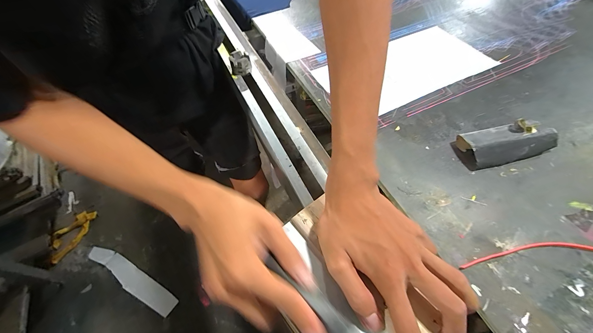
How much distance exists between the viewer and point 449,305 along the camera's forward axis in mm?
204

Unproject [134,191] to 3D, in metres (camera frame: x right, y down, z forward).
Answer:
(-0.169, 0.026, 0.261)

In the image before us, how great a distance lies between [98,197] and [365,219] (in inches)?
57.34

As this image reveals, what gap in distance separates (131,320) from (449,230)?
1.141 meters

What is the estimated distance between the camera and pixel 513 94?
451 mm

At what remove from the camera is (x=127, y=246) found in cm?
109.0

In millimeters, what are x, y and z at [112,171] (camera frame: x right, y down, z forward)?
(-191, 6, 259)

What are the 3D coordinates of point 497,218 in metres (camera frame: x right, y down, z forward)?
(0.260, 0.068, 0.322)

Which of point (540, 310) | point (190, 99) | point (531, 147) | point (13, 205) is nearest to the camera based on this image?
point (540, 310)

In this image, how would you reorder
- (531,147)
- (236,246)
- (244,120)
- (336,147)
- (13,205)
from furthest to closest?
(13,205) → (244,120) → (531,147) → (336,147) → (236,246)

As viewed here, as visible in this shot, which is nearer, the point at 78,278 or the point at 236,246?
the point at 236,246

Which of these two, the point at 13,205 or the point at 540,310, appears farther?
the point at 13,205

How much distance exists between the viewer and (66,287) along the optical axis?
39.75 inches

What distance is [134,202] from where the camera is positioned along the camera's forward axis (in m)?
1.203

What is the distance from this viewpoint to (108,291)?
987 millimetres

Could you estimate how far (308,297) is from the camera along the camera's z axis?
0.697 ft

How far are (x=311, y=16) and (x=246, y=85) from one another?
0.315 meters

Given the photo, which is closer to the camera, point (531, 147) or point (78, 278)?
point (531, 147)

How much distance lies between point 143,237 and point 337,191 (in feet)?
3.794

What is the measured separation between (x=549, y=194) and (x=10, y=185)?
153.1 centimetres

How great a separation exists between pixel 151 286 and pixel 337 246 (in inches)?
42.13

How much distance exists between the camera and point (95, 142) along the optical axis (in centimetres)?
26.9

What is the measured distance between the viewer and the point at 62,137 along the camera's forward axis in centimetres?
26.1
